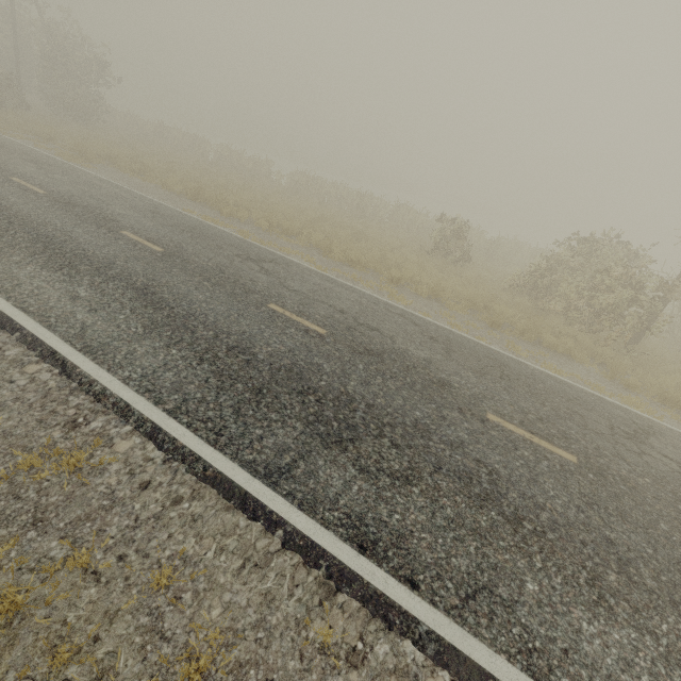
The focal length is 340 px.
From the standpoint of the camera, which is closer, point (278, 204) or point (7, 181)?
point (7, 181)

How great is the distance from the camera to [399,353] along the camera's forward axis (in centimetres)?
725

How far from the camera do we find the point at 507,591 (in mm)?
3545

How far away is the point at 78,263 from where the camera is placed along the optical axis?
709 cm

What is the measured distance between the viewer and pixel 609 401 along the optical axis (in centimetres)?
815

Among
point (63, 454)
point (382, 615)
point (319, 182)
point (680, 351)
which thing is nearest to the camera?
point (382, 615)

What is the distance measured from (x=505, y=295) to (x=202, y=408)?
13.3 meters

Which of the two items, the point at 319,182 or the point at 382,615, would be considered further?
the point at 319,182

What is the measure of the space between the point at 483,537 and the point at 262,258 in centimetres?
899

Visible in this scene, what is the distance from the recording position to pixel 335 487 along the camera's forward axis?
4.09 m

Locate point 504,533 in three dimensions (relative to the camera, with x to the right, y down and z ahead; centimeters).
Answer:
(198, 233, 411)

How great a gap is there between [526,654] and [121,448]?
4.65 m

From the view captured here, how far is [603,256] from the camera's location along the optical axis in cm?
1309

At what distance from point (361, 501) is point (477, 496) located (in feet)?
5.34

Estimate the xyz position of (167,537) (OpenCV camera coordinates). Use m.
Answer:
(-1.70, 1.94, 3.34)

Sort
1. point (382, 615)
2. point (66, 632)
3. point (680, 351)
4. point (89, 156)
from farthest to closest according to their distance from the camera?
point (89, 156)
point (680, 351)
point (382, 615)
point (66, 632)

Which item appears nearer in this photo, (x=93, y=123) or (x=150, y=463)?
(x=150, y=463)

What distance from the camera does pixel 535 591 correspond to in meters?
3.61

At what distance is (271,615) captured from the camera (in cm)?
302

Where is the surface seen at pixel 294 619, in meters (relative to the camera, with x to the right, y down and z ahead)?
(-0.41, 2.49, 3.04)

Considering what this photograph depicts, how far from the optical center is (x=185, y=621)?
9.30 ft
